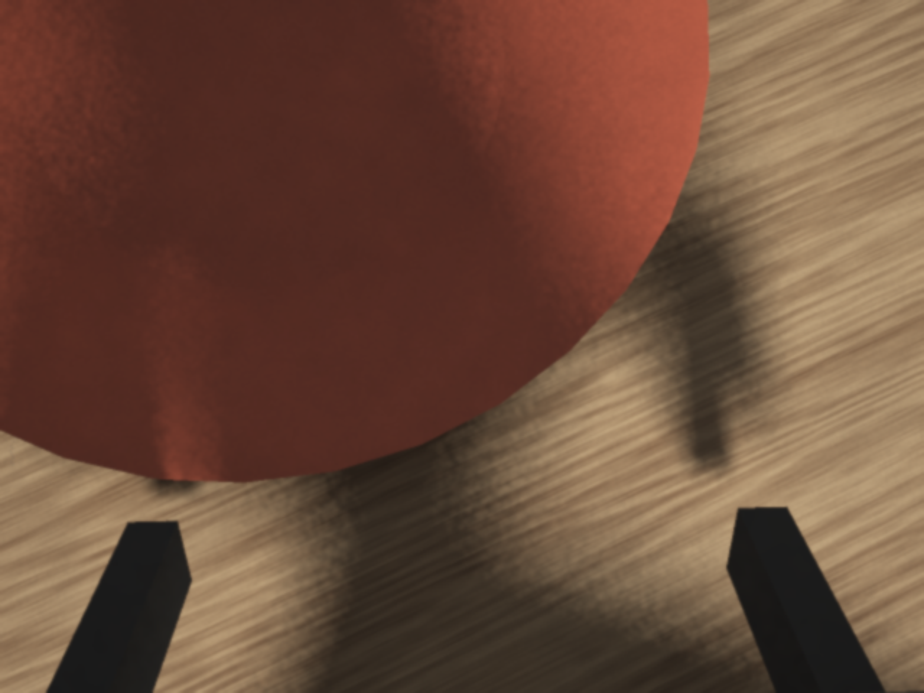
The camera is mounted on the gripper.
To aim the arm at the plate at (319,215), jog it 2.5 centimeters left and 3.7 centimeters up.
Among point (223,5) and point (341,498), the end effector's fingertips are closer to point (341,498).
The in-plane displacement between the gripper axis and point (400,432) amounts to 0.9 centimeters left and 1.5 centimeters up.
